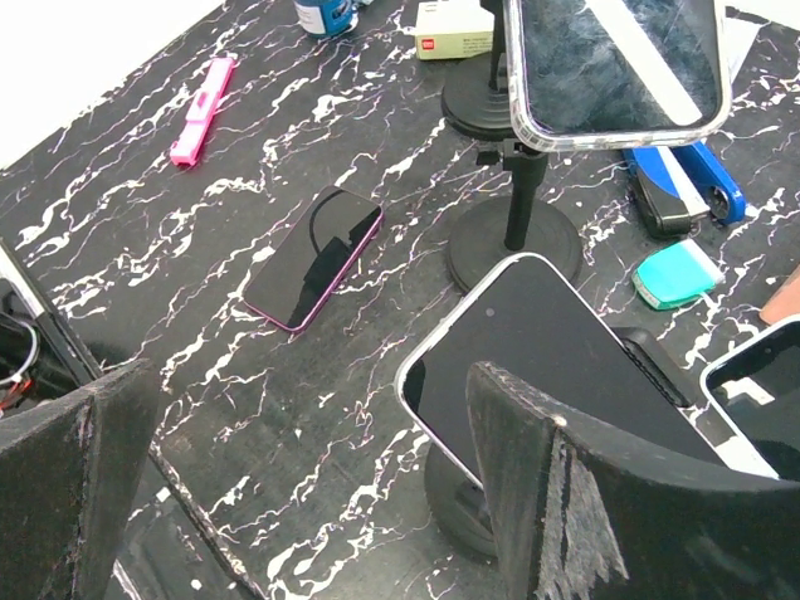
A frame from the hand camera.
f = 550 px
From the point of view of a person staring straight into this camera, is the blue stapler toward their left or right? Format: JSON
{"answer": "left"}
In the OpenGL convention, where the camera looks down the negative z axis, which object has a z value nearer to zero, the dark phone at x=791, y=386 or the blue stapler? Format: JSON
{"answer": "the dark phone"}
Dragging both straight at the camera, does the dark phone reach it before the blue stapler? Format: JSON
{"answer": "yes"}
